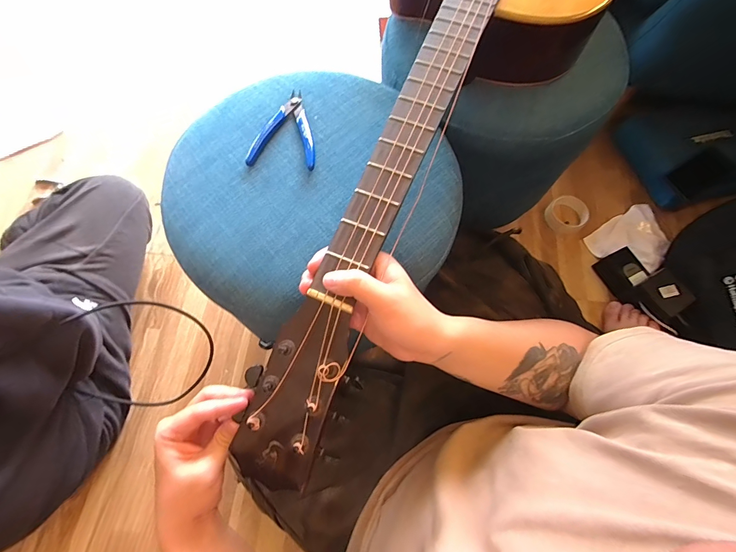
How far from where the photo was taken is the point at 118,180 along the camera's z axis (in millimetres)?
701

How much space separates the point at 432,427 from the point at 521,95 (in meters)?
0.464

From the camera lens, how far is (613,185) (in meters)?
0.831

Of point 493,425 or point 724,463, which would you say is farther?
point 493,425

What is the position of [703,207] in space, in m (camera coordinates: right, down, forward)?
(0.737, -0.150, 0.797)

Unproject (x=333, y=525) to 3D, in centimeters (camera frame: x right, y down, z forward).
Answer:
(-4.6, 33.5, 48.9)

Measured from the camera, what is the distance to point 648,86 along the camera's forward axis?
2.722 feet

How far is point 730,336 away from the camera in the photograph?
0.590 metres

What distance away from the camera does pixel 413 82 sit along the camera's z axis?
0.373 meters

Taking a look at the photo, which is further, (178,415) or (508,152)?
(508,152)

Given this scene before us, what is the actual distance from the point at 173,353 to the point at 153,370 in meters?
0.046

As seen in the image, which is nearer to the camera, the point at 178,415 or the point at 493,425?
the point at 178,415

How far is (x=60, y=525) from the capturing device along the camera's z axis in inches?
24.49

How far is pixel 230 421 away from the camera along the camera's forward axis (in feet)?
1.157

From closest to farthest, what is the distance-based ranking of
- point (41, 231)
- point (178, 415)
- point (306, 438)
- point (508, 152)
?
1. point (306, 438)
2. point (178, 415)
3. point (508, 152)
4. point (41, 231)

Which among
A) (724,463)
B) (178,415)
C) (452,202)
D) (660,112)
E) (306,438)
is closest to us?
(724,463)

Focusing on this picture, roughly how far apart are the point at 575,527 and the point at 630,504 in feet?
0.123

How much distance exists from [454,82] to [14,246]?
74.3 cm

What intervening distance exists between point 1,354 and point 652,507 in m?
0.554

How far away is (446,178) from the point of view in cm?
43.0

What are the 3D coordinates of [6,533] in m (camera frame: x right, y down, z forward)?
(-0.438, 0.312, 0.441)

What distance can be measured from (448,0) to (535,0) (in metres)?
0.095

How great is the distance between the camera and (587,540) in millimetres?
232
